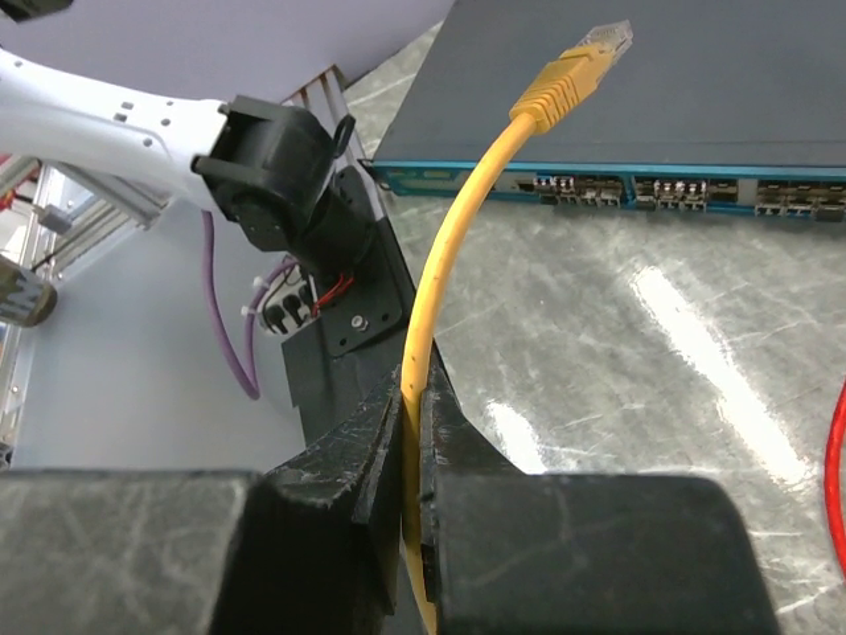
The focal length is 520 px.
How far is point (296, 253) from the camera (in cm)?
40.4
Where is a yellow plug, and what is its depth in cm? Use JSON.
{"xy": [569, 80], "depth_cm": 13.2}
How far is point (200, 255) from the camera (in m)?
0.577
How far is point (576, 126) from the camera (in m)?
0.352
